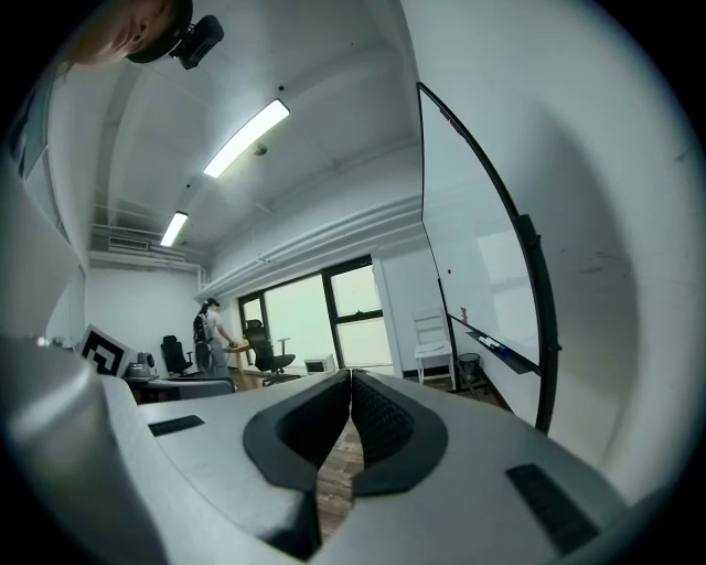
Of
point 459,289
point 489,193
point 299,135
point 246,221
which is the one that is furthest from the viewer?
point 246,221

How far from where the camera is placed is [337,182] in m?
2.40

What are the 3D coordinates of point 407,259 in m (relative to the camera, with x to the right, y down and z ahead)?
(0.715, -0.351, 2.080)

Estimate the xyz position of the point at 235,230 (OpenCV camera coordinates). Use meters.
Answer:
(-2.726, -1.336, 3.340)

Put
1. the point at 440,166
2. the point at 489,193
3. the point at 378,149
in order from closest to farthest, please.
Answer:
the point at 489,193, the point at 440,166, the point at 378,149

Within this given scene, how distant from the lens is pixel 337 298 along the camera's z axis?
277.8cm

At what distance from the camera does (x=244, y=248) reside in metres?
3.20

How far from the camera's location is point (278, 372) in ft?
8.26

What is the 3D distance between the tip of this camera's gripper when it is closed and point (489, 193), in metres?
0.49

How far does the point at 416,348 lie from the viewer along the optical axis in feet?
6.02

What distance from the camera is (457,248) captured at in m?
0.70

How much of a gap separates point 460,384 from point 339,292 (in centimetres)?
209.7

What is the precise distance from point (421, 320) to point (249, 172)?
11.014 feet

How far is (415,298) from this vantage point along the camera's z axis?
6.606 feet

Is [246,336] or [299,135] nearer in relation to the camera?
[299,135]

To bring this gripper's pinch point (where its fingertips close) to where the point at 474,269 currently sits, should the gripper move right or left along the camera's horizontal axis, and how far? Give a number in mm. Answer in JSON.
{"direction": "right", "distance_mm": 476}

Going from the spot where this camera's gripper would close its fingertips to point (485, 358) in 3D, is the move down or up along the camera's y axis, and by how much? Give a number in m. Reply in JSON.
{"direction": "down", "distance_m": 0.636}

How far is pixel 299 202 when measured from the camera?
8.748 feet

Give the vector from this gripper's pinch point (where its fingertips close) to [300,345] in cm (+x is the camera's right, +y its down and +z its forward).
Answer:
(-97.0, 106.4, 289.8)

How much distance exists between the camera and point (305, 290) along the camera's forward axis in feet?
9.92

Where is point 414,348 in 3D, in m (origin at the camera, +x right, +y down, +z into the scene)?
(0.786, 0.773, 1.977)

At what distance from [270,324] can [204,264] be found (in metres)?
2.84

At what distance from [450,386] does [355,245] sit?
7.003 feet

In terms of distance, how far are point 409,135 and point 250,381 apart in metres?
5.20

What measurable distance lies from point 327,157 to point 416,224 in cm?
170.0

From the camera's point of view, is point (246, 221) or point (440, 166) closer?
point (440, 166)

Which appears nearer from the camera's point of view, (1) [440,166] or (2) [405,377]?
(1) [440,166]
